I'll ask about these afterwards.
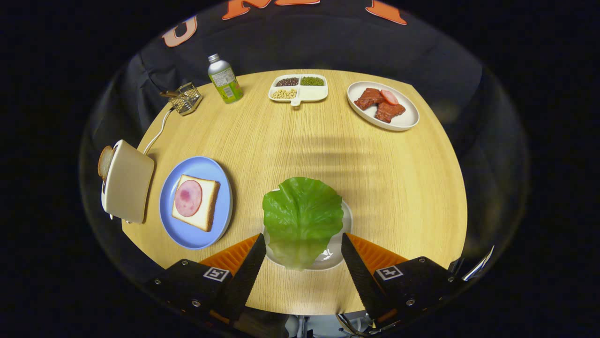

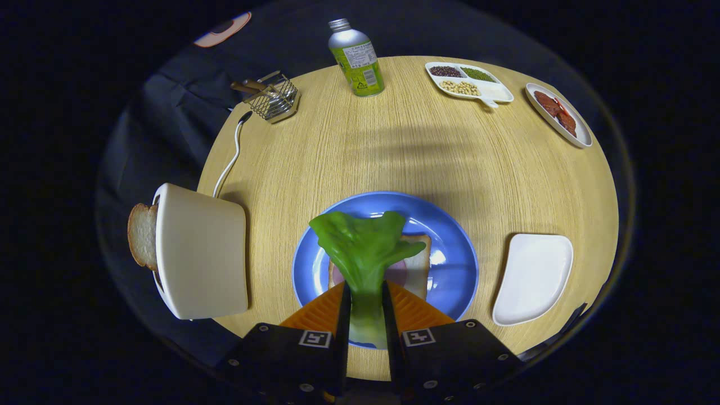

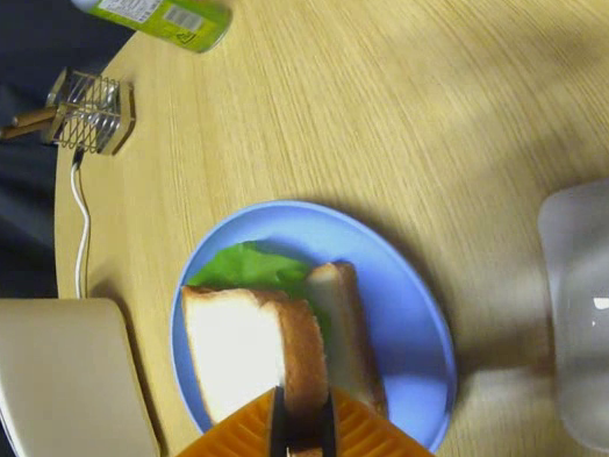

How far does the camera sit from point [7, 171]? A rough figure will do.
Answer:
80 cm
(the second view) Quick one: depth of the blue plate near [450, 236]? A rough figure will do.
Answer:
18 cm
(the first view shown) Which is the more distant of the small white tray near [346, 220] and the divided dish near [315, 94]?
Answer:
the divided dish
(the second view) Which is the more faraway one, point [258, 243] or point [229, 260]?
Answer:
point [258, 243]
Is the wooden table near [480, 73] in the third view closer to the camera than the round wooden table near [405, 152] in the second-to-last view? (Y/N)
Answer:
Y
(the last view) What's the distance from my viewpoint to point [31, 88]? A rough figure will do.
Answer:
74 cm
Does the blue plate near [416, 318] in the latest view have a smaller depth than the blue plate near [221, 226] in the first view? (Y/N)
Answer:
Y
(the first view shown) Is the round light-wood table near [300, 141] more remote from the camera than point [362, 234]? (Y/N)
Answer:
Y
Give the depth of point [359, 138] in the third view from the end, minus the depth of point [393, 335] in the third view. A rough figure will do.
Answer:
11 cm
